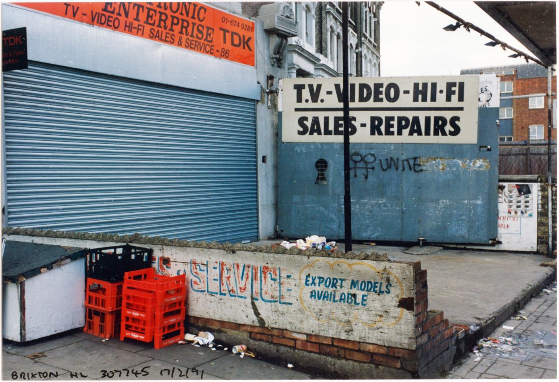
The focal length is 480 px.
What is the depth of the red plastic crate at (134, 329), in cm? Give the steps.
Endpoints: (120, 329), (153, 329)
True span ≈ 36.8 cm
Span in pixels = 153 - 120 = 33 px
Depth = focal length · true span / span in pixels = 480 · 36.8 / 33 = 535.3 cm
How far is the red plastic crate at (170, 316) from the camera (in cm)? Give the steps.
Endpoints: (154, 318), (185, 312)
True span ≈ 35.0 cm
Span in pixels = √((185 - 154)² + (318 - 312)²) = 32 px
Depth = focal length · true span / span in pixels = 480 · 35.0 / 32 = 525.0 cm
